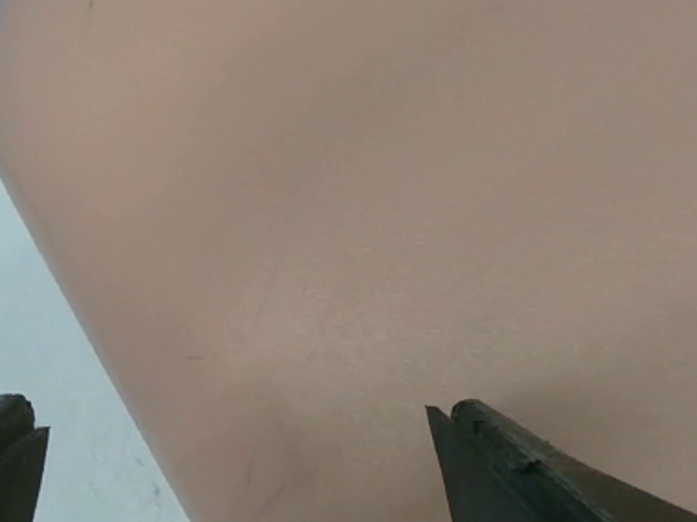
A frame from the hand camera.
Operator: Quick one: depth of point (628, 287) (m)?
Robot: 0.204 metres
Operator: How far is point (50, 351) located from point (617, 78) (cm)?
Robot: 37.8 centimetres
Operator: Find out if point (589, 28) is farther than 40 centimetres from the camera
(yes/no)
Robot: no
